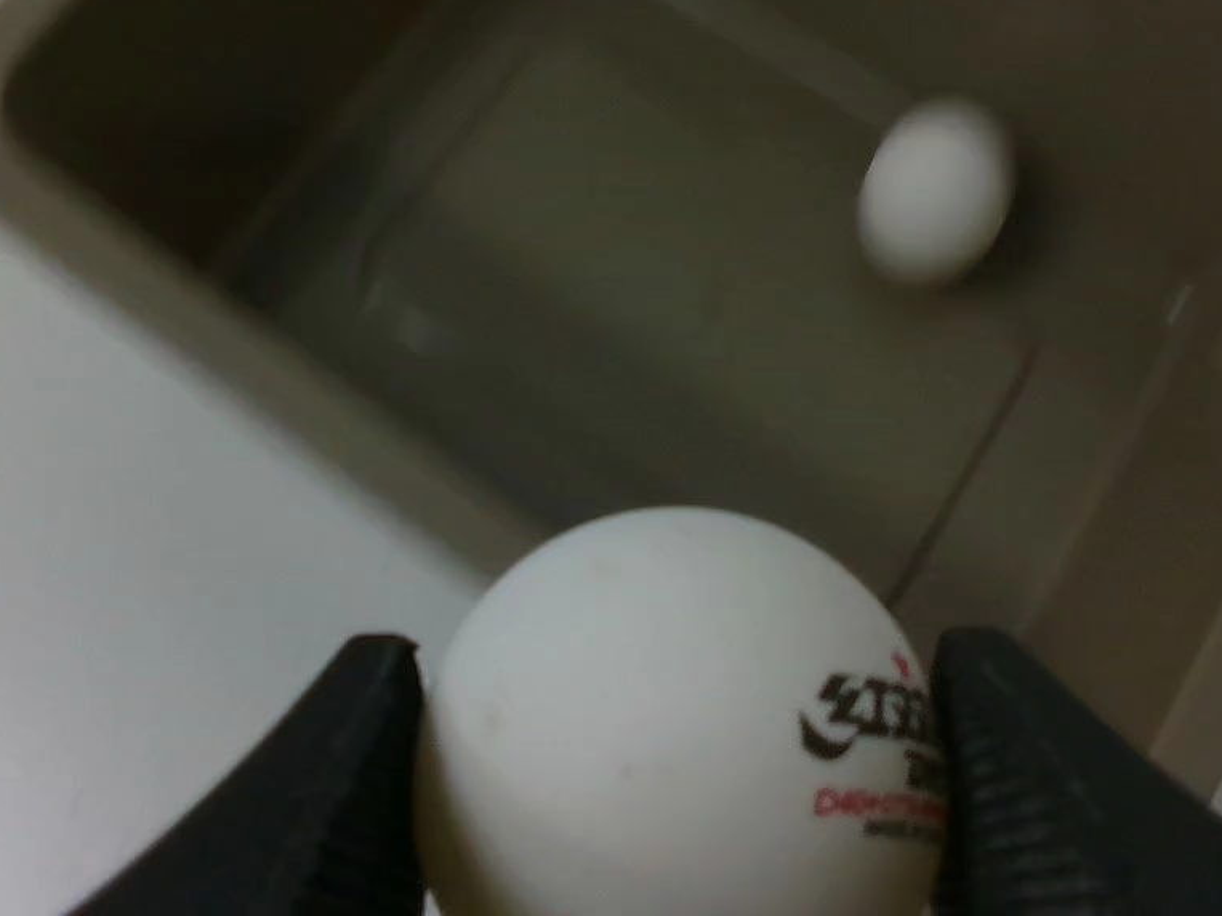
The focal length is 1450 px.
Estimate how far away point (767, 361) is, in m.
0.405
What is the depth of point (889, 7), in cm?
42.7
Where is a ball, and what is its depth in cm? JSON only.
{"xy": [678, 745], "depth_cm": 9.5}
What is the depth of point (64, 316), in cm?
39.5
